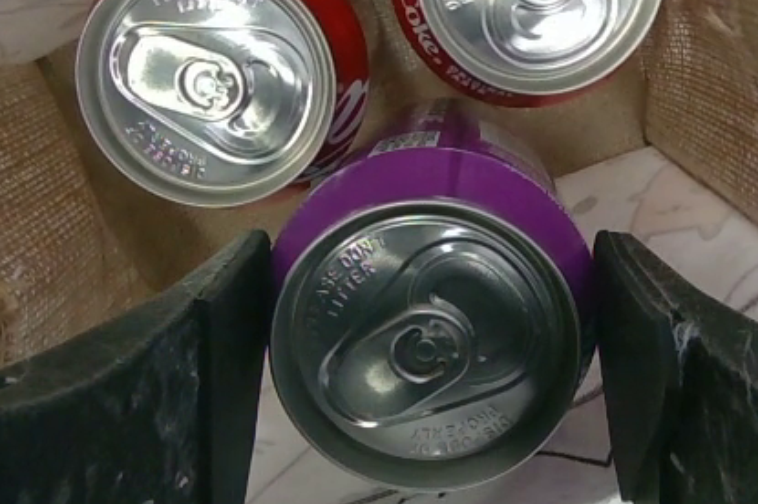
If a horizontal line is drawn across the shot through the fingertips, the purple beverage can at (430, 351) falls below it.
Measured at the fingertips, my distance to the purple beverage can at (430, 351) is 1.2 inches.
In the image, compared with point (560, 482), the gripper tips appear higher.
